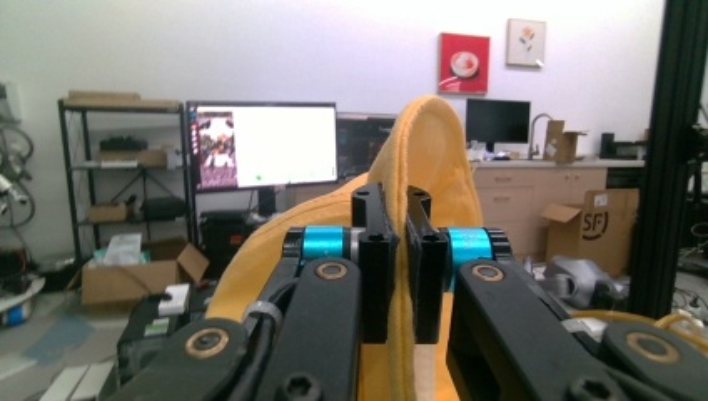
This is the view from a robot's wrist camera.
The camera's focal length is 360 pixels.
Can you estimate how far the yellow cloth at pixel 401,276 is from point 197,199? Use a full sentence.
A string stretched from point 197,199 to the yellow cloth at pixel 401,276 would measure 2.93 meters.
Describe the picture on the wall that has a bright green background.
No picture on the wall has a green background; the brightly coloured one is red.
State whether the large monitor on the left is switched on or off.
The large monitor on the left is switched on, showing a mostly white screen.
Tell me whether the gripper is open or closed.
The gripper is closed on a piece of yellow fabric.
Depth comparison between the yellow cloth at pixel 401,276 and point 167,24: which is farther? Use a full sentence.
Of the two, the yellow cloth at pixel 401,276 and point 167,24, the farther is point 167,24.
